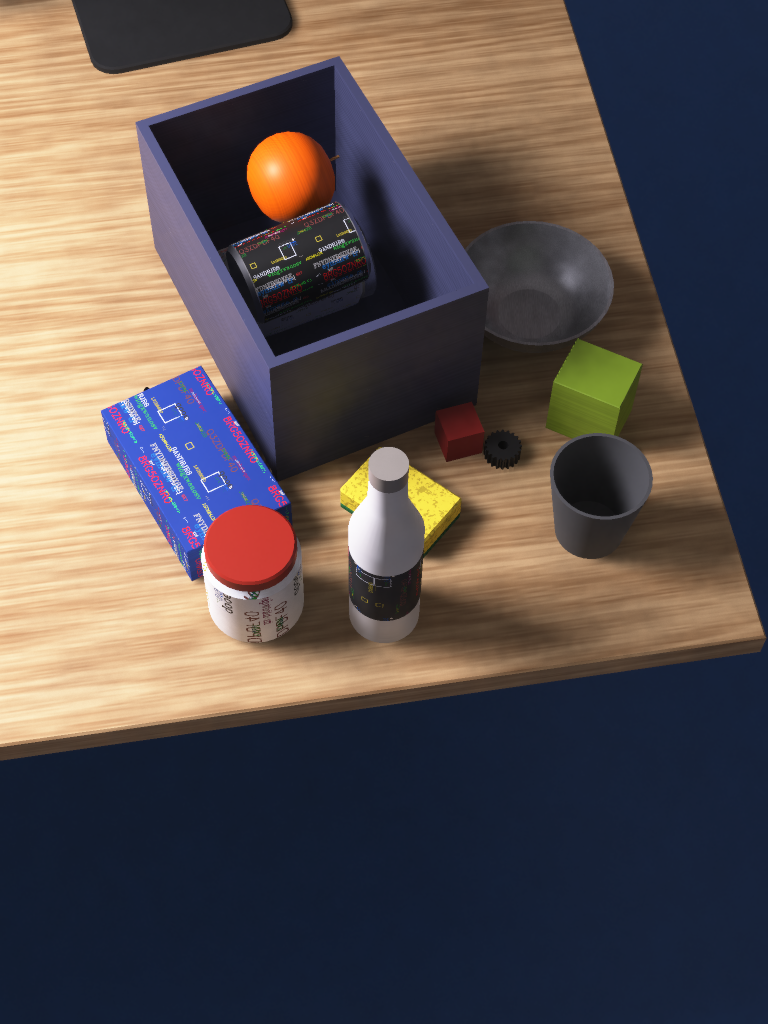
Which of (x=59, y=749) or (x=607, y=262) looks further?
(x=607, y=262)

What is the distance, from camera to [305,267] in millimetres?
1434

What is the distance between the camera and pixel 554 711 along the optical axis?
2239 mm

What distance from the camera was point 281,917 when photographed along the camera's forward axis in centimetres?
208.6

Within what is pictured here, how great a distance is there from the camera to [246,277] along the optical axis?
1.426 meters

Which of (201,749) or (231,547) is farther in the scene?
(201,749)

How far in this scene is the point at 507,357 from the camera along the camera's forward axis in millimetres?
1568

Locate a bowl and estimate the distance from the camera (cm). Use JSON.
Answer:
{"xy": [541, 285], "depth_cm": 160.7}

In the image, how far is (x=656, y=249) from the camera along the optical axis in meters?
2.664

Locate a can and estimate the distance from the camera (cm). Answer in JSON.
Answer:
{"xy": [299, 262], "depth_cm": 143.2}

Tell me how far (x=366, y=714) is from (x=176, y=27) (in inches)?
36.65

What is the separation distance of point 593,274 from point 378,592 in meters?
0.430

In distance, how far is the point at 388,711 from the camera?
223.5cm

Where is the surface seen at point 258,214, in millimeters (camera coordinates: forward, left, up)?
(1646, 124, 294)

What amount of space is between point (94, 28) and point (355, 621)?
2.516ft

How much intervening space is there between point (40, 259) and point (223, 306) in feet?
0.939

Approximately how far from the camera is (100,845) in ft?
6.993

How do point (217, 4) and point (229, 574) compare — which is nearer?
point (229, 574)

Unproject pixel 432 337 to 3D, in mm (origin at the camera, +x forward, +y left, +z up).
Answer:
(1416, -41, 148)
